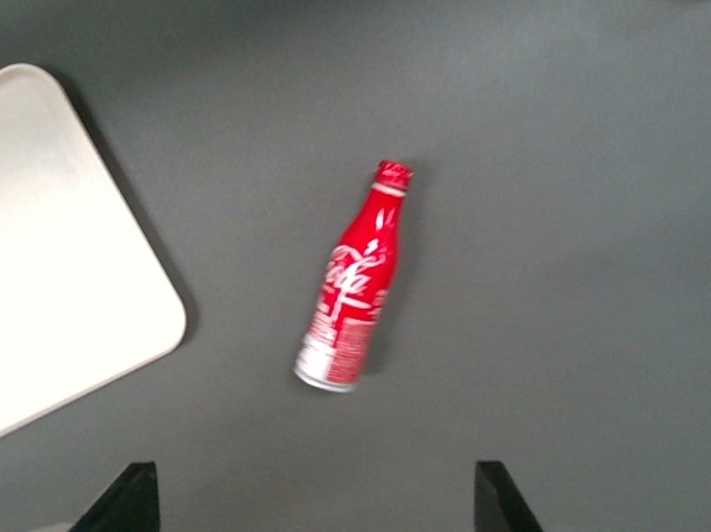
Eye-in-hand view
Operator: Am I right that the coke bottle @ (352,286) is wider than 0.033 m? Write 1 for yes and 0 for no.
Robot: 1
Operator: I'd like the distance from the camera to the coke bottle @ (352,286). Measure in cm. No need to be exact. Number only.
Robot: 41
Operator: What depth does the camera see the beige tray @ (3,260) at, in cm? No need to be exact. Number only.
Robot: 47
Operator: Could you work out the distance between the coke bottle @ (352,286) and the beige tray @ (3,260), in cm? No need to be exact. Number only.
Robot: 31
